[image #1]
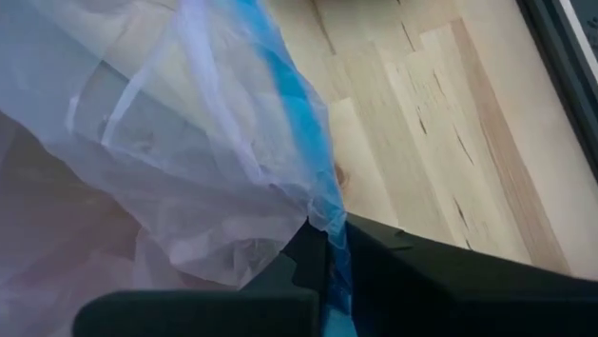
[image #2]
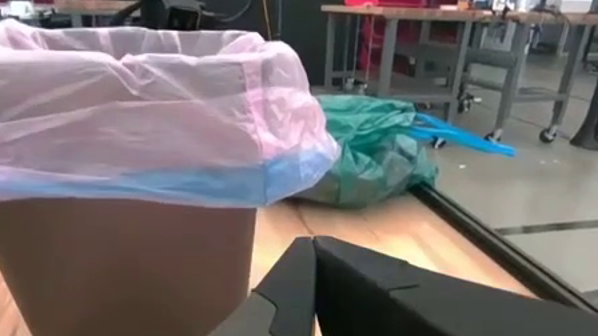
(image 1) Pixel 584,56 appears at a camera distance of 11.2 inches.
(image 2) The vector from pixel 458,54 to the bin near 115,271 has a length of 139.1 inches.
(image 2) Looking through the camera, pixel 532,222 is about 90.9 inches away.
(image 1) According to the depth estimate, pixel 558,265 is 11.5 inches from the camera.
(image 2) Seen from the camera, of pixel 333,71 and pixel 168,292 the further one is pixel 333,71.
